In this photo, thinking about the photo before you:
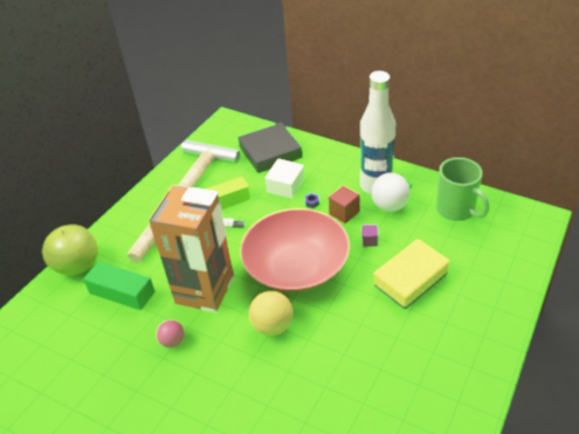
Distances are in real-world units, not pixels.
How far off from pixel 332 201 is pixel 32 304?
49.5cm

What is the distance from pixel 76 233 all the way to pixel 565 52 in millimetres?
955

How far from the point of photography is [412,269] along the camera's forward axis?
97.5 centimetres

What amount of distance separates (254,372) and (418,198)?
439 millimetres

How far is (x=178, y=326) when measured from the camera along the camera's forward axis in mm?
933

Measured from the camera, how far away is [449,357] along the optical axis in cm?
89.7

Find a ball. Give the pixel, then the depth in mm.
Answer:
(270,314), 908 mm

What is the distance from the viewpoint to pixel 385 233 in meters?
1.079

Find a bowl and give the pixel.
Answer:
(295, 249)

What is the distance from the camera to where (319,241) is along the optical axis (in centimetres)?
106.1

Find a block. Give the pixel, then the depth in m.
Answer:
(344,204), 1.073 m

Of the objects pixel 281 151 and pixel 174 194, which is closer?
pixel 174 194

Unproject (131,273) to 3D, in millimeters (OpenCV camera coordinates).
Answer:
(-239, 85, 1010)

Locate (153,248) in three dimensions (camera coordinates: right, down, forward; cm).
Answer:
(-22.4, 5.2, 109.4)

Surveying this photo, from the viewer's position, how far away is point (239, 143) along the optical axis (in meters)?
1.259

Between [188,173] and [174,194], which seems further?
[188,173]

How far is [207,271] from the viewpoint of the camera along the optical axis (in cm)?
92.3

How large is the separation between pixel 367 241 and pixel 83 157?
2.366 feet

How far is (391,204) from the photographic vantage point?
3.529ft

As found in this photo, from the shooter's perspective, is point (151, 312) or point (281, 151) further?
point (281, 151)
